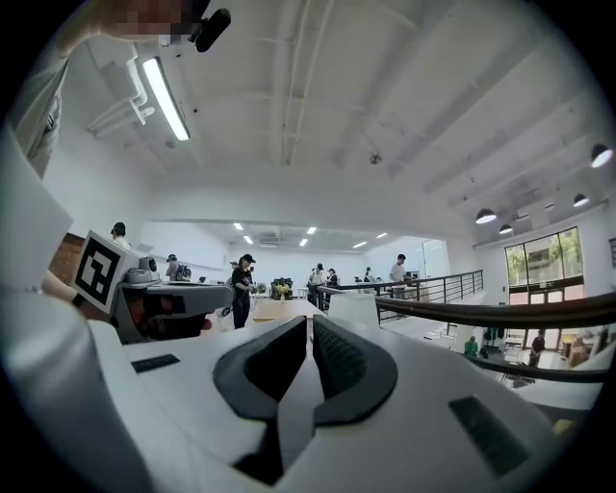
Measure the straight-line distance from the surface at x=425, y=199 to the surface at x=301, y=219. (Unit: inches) Approximately 156.4 inches.
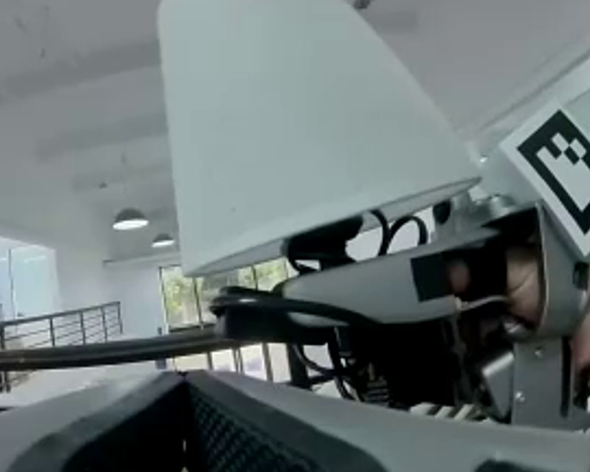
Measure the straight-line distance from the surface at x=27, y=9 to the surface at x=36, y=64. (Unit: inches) Approximately 31.2 inches.
